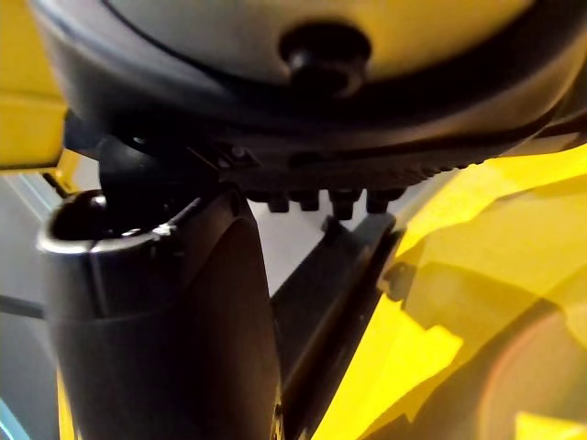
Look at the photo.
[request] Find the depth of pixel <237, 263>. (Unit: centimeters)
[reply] About 6.0 cm.
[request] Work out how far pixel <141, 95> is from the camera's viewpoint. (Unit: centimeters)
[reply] Depth: 5.1 cm.
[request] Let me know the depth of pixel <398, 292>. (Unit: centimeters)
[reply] 15.4 cm, roughly.
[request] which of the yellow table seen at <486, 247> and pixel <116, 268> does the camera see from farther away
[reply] The yellow table seen at <486, 247>, by depth.
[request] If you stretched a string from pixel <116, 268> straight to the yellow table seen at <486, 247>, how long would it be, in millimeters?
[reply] I get 167 mm.
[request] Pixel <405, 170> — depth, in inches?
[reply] Roughly 2.9 in from the viewpoint.
